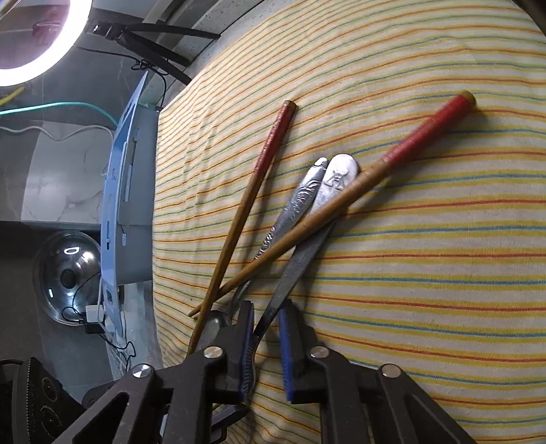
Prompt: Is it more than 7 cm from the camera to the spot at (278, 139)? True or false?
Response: true

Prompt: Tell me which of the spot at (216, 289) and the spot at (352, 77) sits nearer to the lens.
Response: the spot at (352, 77)

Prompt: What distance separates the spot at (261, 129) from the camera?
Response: 14.2 cm

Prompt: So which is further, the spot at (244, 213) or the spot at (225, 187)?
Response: the spot at (225, 187)

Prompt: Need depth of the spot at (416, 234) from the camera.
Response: 7.4 cm

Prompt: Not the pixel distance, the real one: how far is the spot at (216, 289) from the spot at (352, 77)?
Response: 14.3 cm

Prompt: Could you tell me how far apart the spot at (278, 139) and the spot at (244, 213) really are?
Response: 4.6 cm

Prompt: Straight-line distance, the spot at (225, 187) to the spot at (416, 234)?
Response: 12.5 cm

